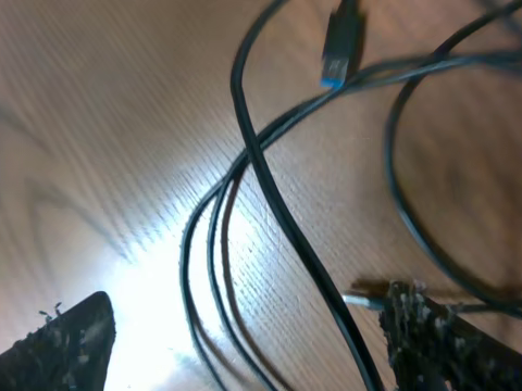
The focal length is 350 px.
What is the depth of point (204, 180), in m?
0.23
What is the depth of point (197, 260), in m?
0.23
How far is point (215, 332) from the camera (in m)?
0.23
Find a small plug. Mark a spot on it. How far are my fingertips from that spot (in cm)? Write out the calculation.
Where the fingertips would meet: at (238, 323), depth: about 9.5 cm
Small plug: at (343, 50), depth: about 18.9 cm
Forward = object depth - fingertip depth = 18.9 - 9.5 = 9.4 cm
Right of the fingertips: about 5.6 cm
Down from the fingertips: about -11.2 cm
Total distance = sqrt(forward^2 + right^2 + down^2) = sqrt(9.4^2 + 5.6^2 + (-11.2)^2) = 15.7 cm
